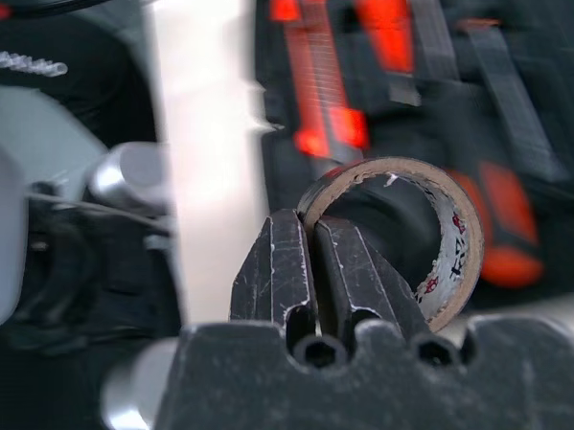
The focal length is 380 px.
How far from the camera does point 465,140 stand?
166 millimetres

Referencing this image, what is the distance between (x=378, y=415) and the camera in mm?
43

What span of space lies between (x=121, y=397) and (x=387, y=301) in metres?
0.32

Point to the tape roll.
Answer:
[427, 231]

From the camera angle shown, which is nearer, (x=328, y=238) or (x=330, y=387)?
(x=330, y=387)

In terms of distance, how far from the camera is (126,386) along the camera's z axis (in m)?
0.31

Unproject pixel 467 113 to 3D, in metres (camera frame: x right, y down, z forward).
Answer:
(0.081, -0.046, 0.170)

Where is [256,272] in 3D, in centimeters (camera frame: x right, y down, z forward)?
(-0.6, 1.1, 7.2)

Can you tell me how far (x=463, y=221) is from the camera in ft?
0.33

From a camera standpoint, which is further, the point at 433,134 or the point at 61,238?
the point at 61,238

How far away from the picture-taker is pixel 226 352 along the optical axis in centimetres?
5.0

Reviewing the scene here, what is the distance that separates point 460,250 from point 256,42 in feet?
0.59

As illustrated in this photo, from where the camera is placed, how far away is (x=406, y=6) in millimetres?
200

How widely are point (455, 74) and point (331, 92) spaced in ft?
0.20

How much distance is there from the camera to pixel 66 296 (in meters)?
0.31

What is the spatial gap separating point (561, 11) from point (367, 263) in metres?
0.17

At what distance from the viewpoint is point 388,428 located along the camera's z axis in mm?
42

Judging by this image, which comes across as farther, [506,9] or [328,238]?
[506,9]
